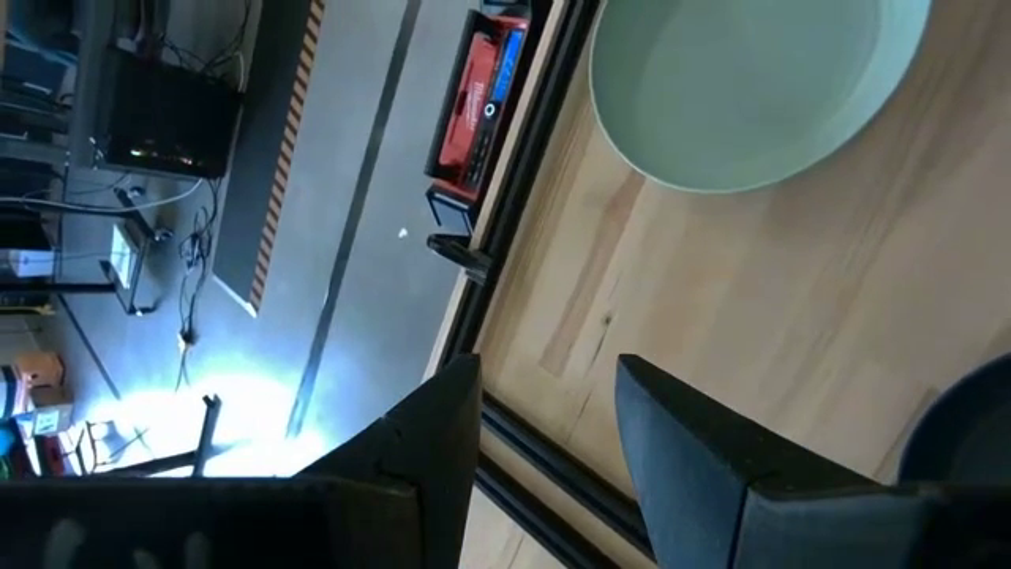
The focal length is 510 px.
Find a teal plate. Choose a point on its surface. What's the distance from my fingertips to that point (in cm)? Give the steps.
Where the fingertips would meet: pixel (556, 378), depth ~ 11.0 cm
Teal plate: pixel (738, 84), depth ~ 34.8 cm
Forward = object depth - fingertip depth = 34.8 - 11.0 = 23.8 cm
Right of the fingertips ~ 14.7 cm
Down from the fingertips ~ -15.9 cm
Distance = sqrt(forward**2 + right**2 + down**2) = sqrt(23.8**2 + 14.7**2 + (-15.9)**2) = 32.2 cm
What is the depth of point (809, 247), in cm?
32.4
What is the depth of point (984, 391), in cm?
25.4
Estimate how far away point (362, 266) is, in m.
1.98
